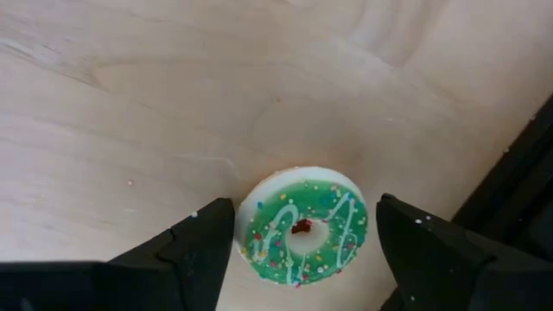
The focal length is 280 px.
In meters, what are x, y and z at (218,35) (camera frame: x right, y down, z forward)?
(-0.017, -0.035, 0.081)

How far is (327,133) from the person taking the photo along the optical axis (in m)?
0.099

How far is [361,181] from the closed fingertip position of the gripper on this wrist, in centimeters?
2.4

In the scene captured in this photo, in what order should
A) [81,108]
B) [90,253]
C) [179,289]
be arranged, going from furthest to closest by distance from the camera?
[90,253] > [81,108] > [179,289]

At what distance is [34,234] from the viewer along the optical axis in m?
0.098

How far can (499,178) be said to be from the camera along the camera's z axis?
0.112m

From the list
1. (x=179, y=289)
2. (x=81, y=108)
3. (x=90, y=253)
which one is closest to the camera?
(x=179, y=289)

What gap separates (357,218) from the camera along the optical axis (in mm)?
99

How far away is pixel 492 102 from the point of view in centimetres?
10.4

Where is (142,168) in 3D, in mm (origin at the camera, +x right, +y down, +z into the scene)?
(-46, 4, 94)

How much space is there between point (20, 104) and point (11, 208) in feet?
0.123

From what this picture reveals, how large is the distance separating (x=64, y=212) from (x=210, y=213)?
0.055 m

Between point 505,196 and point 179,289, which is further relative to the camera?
point 505,196

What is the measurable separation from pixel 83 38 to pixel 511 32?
5.25 inches

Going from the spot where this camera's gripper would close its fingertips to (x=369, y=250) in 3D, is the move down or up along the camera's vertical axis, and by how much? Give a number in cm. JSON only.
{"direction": "down", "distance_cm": 2.3}

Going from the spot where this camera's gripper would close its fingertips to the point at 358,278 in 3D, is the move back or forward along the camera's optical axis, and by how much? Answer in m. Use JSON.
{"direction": "forward", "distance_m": 0.022}

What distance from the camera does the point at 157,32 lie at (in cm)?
7.8

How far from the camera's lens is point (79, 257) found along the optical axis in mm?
105

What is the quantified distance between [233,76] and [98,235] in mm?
76

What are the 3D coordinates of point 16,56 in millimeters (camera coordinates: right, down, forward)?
(-71, -28, 76)

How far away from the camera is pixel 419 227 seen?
0.078 m

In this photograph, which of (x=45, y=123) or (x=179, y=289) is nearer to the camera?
(x=179, y=289)

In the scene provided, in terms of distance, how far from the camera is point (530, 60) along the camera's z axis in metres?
0.099

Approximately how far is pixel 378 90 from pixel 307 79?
1.00 inches

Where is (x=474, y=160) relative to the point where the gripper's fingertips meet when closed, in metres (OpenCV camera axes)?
(0.070, -0.017, 0.004)

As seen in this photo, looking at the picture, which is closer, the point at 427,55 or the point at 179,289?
the point at 179,289
